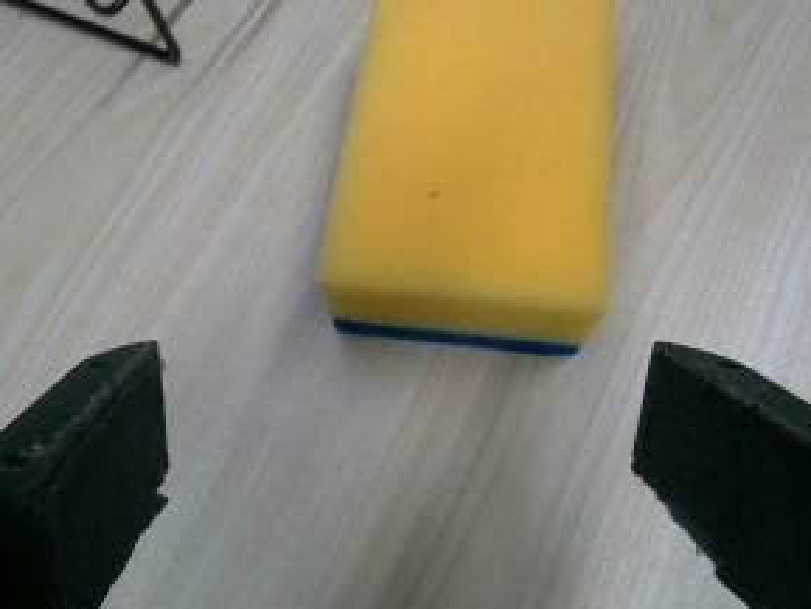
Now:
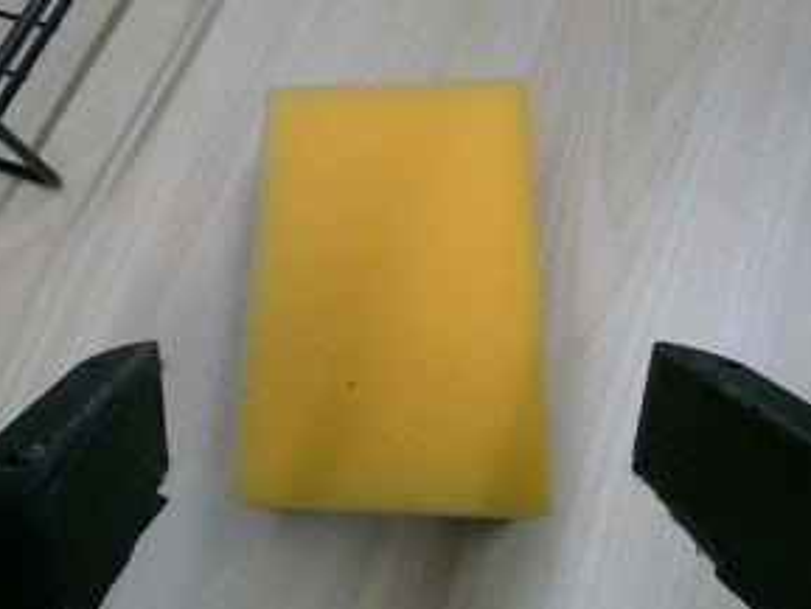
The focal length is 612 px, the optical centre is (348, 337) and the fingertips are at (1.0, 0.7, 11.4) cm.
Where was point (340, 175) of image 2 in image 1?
[439, 35]
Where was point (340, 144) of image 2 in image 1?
[442, 11]
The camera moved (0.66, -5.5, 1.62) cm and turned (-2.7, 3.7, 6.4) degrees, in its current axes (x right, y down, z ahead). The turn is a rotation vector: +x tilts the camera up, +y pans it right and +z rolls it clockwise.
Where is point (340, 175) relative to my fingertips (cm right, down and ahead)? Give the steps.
Match in image 1: (439, 35)
Lens distortion: small
Without the rotation = (439, 35) rotated by (2.7, -3.7, -6.4) degrees = (364, -6)
Shift in y = -6 - 175 = -181 px
Pixels from centre = -6 - 337 = -343 px
Depth = (focal length * move down - pixels from centre * move ahead) / shift = (612 * (-5.5) - (-343) * 1.62) / (-181) = (-3366 - (-555.66)) / (-181) = -2810.34 / (-181) = 15.5 cm
Right of the camera = (x - centre x) * depth / focal length = (340 - 348) * 15.5 / 612 = -0.2 cm
Down from the camera = (y - centre y) * depth / focal length = (175 - 337) * 15.5 / 612 = -4.1 cm
Offset = (right, down, depth) - fingertips = (-0.2, -4.1, 15.5) - (1.0, 0.7, 11.4) = (-1.2, -4.8, 4.1) cm
Between the fingers? no
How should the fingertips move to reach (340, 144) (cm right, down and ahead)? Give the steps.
Match in image 1: (442, 11)
Lens distortion: small
Without the rotation = (442, 11) rotated by (2.7, -3.7, -6.4) degrees = (365, -31)
Shift in y = -31 - 144 = -175 px
Pixels from centre = -31 - 337 = -368 px
Depth = (focal length * move down - pixels from centre * move ahead) / shift = (612 * (-5.5) - (-368) * 1.62) / (-175) = (-3366 - (-596.16)) / (-175) = -2769.84 / (-175) = 15.8 cm
Right of the camera = (x - centre x) * depth / focal length = (340 - 348) * 15.8 / 612 = -0.2 cm
Down from the camera = (y - centre y) * depth / focal length = (144 - 337) * 15.8 / 612 = -5.0 cm
Offset = (right, down, depth) - fingertips = (-0.2, -5.0, 15.8) - (1.0, 0.7, 11.4) = (-1.2, -5.7, 4.4) cm
Between the fingers? no
